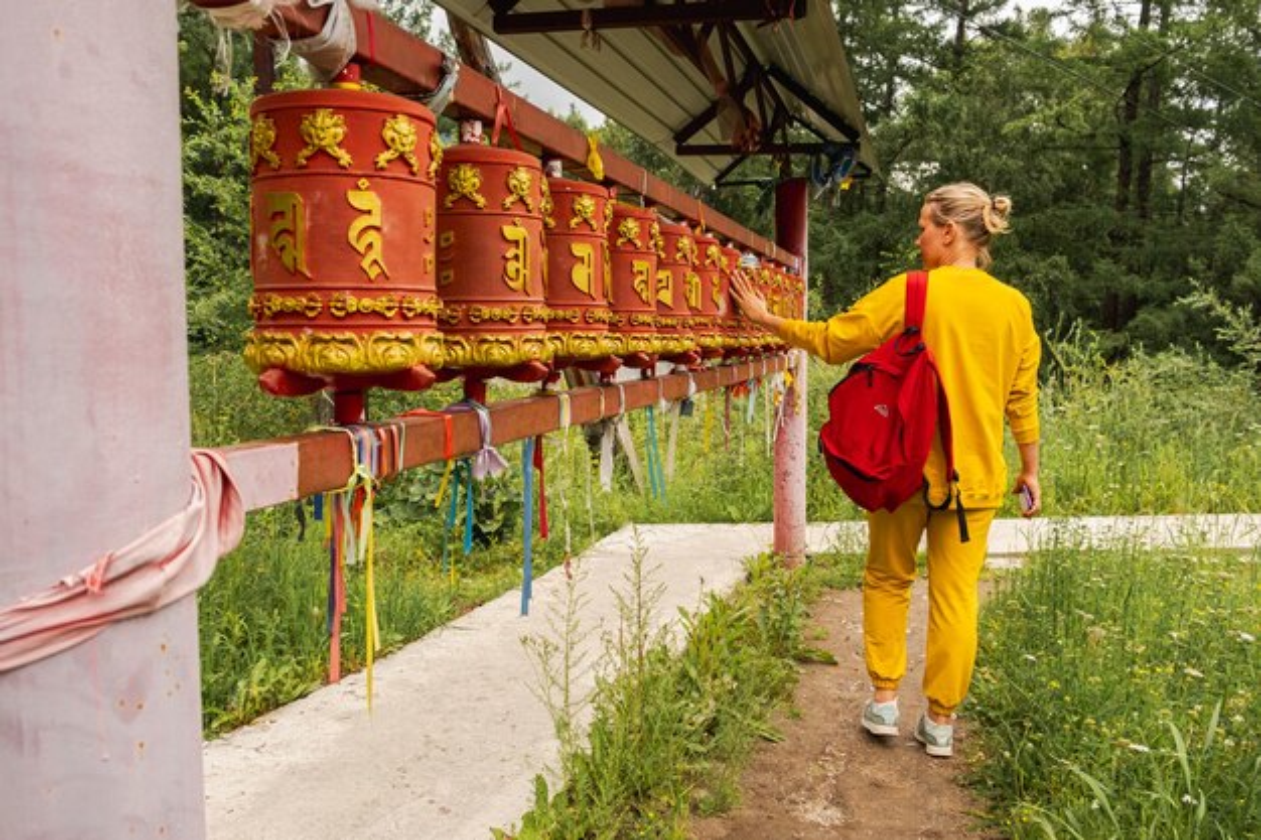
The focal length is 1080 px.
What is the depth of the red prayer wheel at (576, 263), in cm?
191.6
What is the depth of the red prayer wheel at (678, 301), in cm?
257.2
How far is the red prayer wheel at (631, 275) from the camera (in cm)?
226.2
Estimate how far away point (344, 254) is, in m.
1.259
